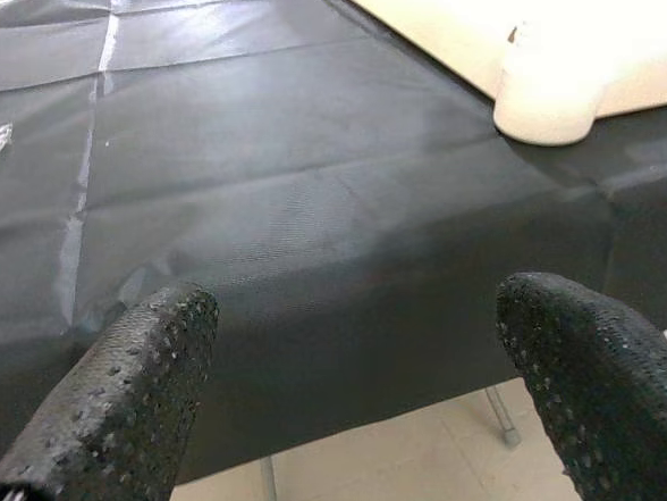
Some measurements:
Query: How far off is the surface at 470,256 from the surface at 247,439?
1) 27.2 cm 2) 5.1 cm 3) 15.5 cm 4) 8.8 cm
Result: 3)
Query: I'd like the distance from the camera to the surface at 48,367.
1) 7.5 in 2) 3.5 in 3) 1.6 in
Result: 1)
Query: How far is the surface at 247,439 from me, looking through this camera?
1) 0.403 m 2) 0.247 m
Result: 2)
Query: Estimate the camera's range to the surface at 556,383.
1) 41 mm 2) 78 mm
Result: 2)
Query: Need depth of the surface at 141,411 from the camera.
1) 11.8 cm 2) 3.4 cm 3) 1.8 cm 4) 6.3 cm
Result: 4)
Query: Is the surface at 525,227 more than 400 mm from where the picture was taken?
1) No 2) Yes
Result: 1)
